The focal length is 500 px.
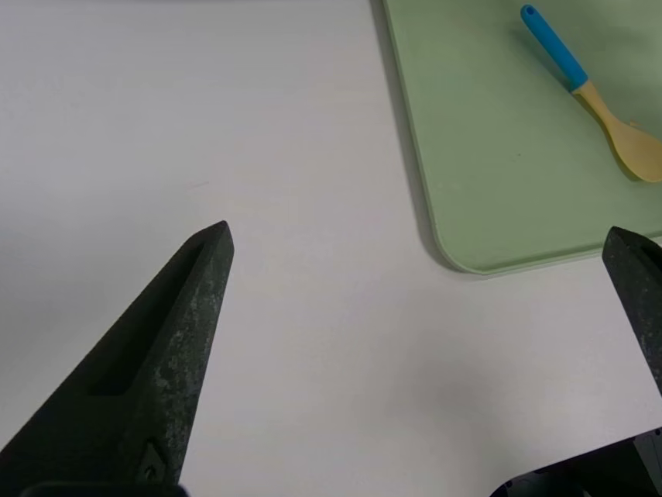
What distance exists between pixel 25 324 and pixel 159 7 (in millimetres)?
220

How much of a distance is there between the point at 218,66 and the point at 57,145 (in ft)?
0.37

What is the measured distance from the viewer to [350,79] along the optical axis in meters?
0.36

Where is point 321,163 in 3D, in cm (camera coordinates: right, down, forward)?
(-0.5, -5.9, 34.9)

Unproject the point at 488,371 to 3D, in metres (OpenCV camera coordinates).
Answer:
(0.111, 0.087, 0.340)

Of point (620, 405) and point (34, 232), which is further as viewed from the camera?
point (620, 405)

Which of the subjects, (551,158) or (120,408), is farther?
(551,158)

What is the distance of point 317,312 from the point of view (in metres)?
0.33

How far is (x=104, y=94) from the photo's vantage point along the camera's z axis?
33.4 centimetres

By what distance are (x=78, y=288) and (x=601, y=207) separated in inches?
14.70

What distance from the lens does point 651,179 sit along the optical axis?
379 mm

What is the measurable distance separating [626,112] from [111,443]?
453mm

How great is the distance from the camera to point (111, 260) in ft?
1.04

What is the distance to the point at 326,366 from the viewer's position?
1.063 ft

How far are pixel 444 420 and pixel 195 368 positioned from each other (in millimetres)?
266

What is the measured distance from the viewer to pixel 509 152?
1.221 feet

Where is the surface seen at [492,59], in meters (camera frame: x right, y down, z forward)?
(0.128, -0.149, 0.385)

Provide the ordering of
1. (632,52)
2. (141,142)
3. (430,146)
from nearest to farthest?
(141,142) → (430,146) → (632,52)

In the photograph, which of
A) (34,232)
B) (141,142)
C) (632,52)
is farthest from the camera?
(632,52)

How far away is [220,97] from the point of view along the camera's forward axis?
346mm

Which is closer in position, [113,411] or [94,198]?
[113,411]

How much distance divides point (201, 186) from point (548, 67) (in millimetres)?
287

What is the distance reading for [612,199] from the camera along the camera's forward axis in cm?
38.0
